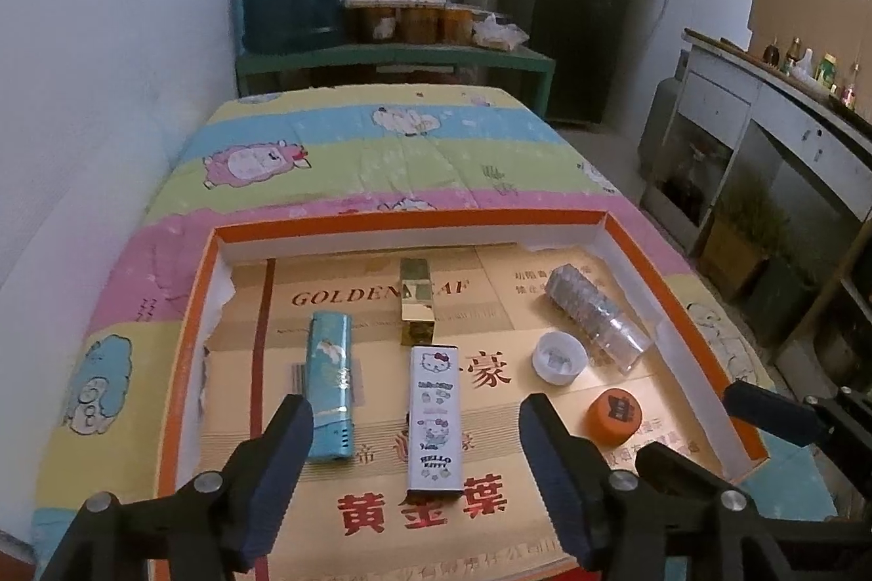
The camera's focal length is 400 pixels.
- To reach the orange-rimmed shallow cardboard tray at x=703, y=385 from the image centre, should the gripper move towards or away from the image's right edge?
- Towards.
- Suppose a camera move to centre the orange cap at x=615, y=416 is too large. Which side of centre will the orange cap at x=615, y=416 end up on, left or right?
- Left.
